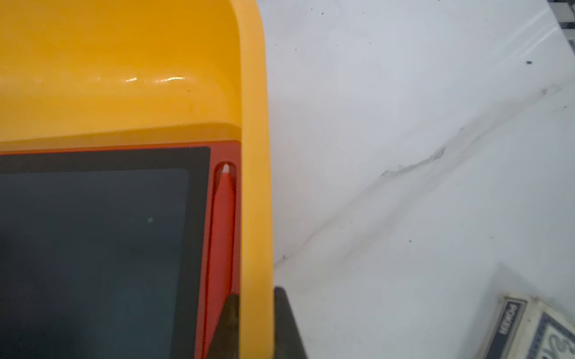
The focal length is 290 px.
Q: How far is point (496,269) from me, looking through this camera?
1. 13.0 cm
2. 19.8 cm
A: 2. 19.8 cm
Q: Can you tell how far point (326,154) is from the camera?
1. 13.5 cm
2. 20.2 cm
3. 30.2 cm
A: 2. 20.2 cm
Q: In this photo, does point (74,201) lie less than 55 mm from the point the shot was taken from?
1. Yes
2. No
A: 2. No
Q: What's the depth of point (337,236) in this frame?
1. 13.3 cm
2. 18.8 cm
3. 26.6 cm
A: 2. 18.8 cm
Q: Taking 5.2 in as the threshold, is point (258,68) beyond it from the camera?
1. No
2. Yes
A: 1. No
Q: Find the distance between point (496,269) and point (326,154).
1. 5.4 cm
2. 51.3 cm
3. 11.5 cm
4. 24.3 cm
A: 3. 11.5 cm
